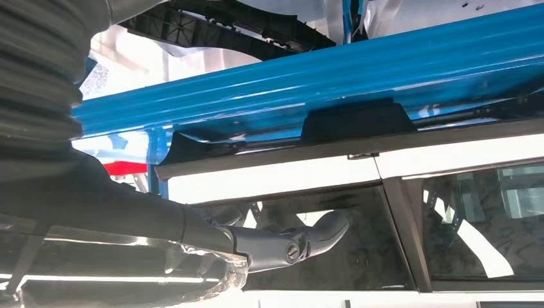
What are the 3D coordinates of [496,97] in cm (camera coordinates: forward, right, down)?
(21.7, 17.2, -4.3)

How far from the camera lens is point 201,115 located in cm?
20.1

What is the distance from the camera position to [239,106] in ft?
0.632

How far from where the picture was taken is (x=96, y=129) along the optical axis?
21.7cm

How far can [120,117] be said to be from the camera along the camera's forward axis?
0.696 ft

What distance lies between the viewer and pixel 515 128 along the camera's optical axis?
15.6 cm

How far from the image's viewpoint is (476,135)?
16.0 centimetres

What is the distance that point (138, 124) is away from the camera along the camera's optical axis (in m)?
0.210

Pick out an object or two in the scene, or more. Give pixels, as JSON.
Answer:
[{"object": "blue board", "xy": [397, 63]}]

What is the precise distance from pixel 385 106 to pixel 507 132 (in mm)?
68

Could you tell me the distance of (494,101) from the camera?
0.723ft
